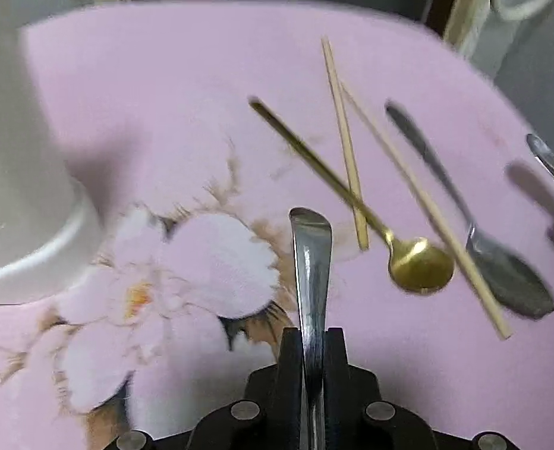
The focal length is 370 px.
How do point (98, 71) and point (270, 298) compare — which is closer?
point (270, 298)

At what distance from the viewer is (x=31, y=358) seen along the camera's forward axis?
4.54 inches

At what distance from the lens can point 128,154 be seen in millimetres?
183

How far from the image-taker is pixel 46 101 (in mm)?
208

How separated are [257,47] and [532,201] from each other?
220 mm

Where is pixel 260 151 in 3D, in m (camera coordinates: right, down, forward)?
(-0.009, -0.038, 0.188)

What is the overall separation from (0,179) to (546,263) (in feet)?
0.798

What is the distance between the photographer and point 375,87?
23.7 centimetres

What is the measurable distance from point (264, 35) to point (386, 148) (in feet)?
0.503

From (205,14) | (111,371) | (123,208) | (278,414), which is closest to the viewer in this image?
(278,414)

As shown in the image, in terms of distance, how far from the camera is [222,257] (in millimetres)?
147

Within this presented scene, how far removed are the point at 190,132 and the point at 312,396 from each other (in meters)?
0.151

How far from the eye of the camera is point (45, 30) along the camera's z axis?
277 mm

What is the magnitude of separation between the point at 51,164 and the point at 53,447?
104 millimetres

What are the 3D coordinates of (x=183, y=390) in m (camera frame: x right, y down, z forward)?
(-0.032, 0.054, 0.110)

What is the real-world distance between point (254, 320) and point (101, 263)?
2.81 inches

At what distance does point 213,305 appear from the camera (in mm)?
132

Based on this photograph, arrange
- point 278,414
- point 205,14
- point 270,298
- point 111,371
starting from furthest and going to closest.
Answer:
point 205,14 → point 270,298 → point 111,371 → point 278,414

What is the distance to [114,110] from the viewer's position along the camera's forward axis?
204mm

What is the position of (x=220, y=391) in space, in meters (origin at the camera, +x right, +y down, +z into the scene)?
(-0.020, 0.055, 0.112)

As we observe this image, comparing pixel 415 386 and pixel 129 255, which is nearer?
pixel 415 386

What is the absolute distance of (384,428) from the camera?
65mm

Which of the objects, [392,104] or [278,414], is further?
[392,104]
